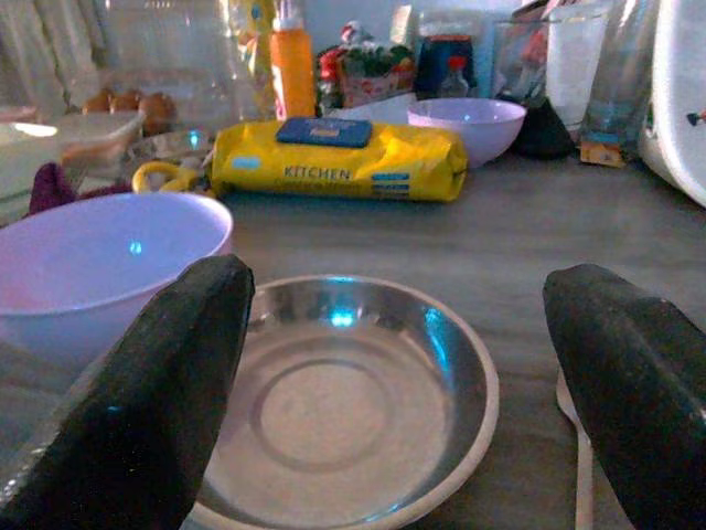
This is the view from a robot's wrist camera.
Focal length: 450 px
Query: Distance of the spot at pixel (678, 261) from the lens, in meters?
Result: Roughly 0.336 meters
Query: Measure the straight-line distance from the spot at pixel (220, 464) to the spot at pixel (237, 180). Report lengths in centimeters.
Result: Roughly 29.7 centimeters
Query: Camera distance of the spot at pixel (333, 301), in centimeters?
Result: Roughly 26.3 centimeters
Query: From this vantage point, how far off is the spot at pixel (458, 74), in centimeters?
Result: Roughly 58.6 centimeters
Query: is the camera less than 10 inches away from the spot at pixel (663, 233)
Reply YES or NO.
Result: NO
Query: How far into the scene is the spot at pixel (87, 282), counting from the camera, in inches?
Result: Roughly 11.0 inches
